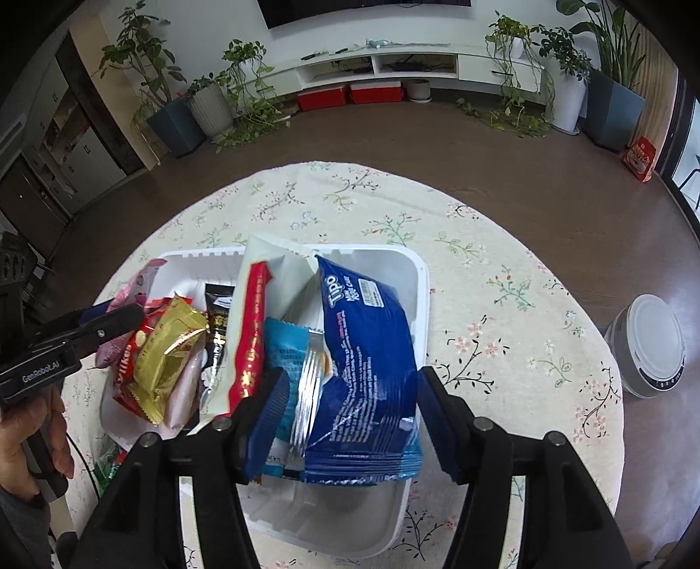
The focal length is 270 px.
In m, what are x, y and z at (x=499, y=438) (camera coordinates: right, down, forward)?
(0.045, 0.040, 0.064)

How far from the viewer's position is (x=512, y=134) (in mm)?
1048

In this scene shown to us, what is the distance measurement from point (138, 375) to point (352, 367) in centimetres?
15.5

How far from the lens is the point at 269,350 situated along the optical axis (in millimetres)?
139

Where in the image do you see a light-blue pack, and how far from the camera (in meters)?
(285, 349), 0.140 meters

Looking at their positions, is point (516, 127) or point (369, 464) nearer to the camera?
point (369, 464)

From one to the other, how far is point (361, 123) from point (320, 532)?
1.670 meters

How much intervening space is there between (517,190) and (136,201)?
273.0 cm

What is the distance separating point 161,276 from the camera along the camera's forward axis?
0.743 feet

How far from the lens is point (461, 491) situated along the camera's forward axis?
0.118 m

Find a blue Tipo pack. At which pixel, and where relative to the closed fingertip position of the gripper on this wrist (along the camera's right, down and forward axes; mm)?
(368,372), offset (6, -7, -17)

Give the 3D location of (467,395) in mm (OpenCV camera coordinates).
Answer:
(71, 56, 146)

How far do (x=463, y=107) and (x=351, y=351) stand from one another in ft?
5.901

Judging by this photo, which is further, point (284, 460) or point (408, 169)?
point (408, 169)

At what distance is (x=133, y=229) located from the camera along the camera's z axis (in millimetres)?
1406

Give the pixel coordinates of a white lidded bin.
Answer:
(652, 346)

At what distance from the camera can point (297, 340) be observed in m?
0.145

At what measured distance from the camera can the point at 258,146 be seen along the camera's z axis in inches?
55.76

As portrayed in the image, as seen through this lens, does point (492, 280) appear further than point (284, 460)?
Yes

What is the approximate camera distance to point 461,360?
6.17 inches
